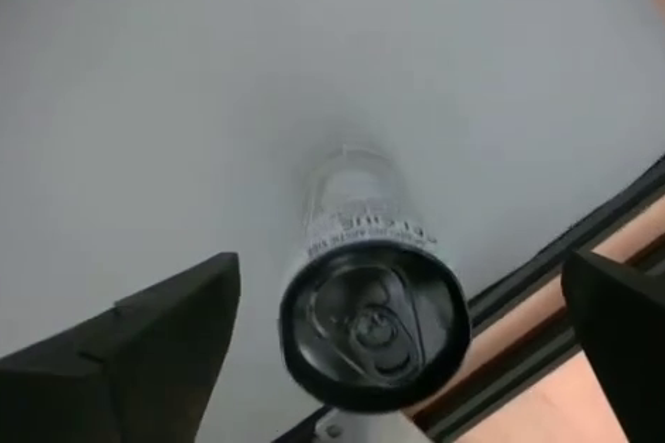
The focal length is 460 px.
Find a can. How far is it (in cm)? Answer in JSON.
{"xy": [376, 328], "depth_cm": 12.4}
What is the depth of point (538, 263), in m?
0.27
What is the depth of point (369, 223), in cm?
12.7
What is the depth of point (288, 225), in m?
0.27
